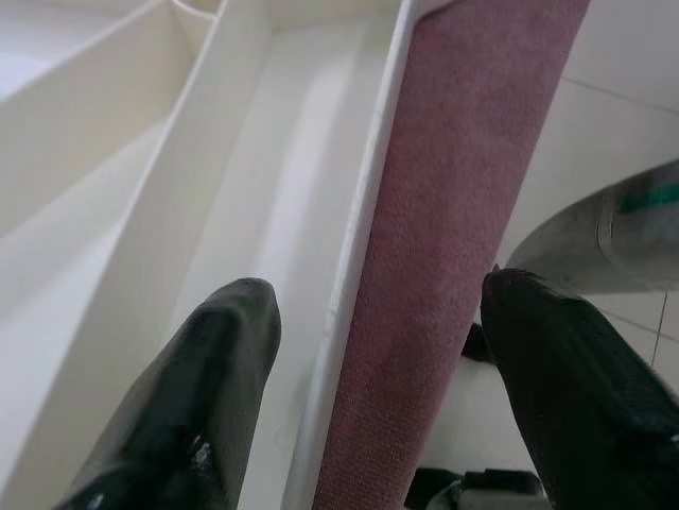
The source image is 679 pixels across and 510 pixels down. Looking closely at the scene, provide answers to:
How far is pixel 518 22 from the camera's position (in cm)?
19.3

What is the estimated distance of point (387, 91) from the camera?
0.13 metres

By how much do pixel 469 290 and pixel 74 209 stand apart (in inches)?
6.15

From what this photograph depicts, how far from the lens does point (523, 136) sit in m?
0.17

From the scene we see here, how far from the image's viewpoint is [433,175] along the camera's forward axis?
169 mm

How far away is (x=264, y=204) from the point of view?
166 mm

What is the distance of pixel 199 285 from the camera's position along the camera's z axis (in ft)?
0.51

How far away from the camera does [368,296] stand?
153mm

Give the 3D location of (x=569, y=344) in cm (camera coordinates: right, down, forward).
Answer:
(3.5, 1.4, 6.7)

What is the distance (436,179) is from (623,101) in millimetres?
1022

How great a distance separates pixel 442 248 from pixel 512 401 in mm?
78

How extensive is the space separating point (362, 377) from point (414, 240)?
0.05m

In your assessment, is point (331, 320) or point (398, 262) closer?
point (331, 320)

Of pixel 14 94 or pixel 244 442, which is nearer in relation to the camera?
pixel 244 442

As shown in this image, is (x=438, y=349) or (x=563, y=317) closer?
(x=563, y=317)

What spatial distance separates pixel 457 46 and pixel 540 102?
46mm

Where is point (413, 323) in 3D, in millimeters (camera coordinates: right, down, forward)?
(24, 24, 147)

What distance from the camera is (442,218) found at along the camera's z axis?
162 millimetres

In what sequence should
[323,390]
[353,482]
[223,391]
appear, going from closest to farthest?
[223,391] < [323,390] < [353,482]

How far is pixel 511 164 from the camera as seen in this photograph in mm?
167

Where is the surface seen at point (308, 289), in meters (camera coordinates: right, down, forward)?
(-0.012, 0.012, 0.145)

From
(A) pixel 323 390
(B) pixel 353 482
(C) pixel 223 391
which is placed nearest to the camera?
(C) pixel 223 391

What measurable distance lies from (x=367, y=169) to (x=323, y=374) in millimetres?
53
